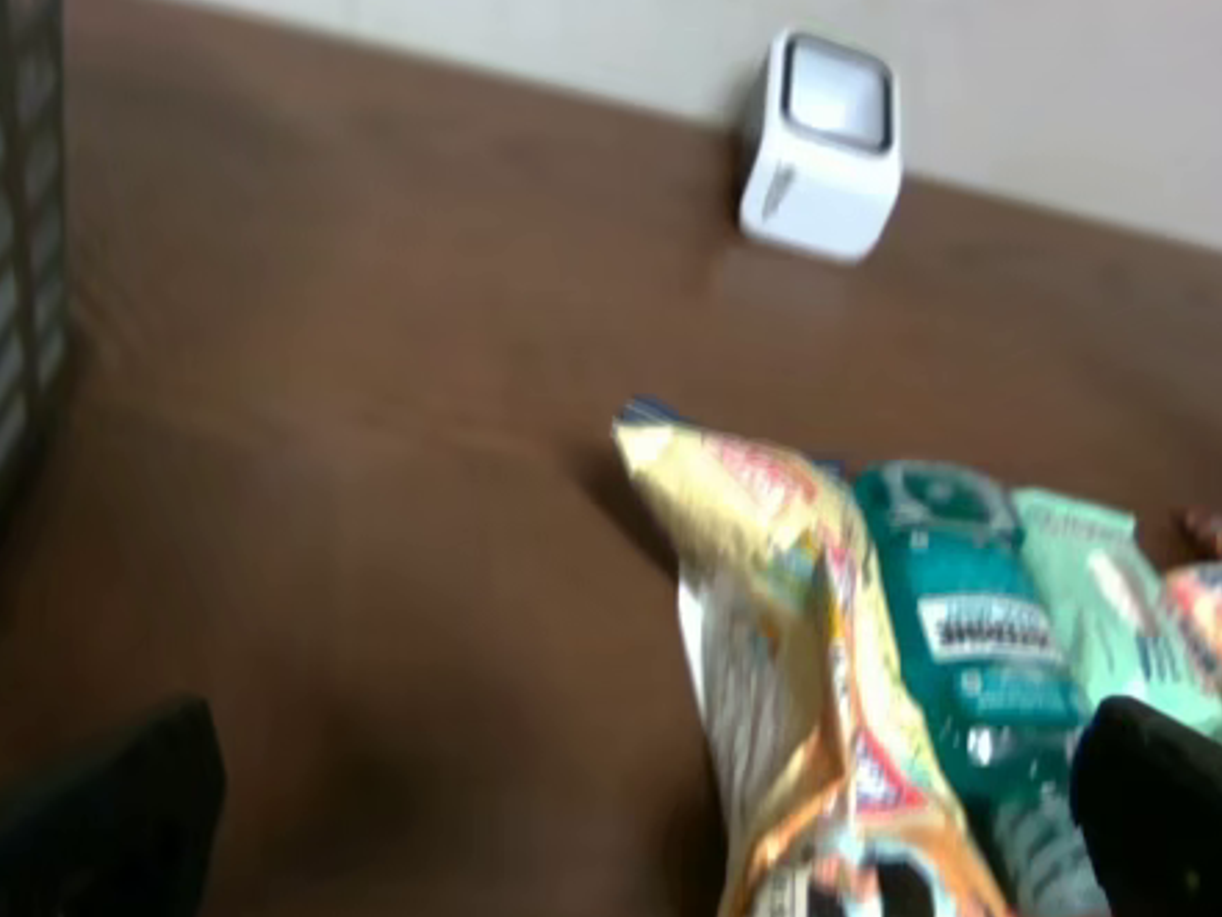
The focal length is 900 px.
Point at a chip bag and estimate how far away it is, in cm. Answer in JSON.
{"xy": [816, 705], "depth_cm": 25.3}
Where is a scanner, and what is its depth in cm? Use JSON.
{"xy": [824, 142], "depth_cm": 51.7}
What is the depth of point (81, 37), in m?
0.48
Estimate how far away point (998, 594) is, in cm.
34.0
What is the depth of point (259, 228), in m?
0.41
